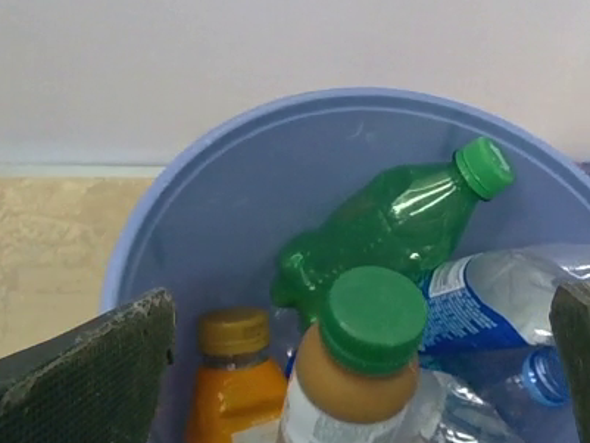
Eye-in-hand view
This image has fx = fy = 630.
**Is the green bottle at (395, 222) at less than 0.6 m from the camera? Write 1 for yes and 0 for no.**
1

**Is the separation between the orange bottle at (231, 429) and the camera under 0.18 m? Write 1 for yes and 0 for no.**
0

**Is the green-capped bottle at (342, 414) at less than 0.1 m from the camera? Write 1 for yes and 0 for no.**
0

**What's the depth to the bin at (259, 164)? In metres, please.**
0.329

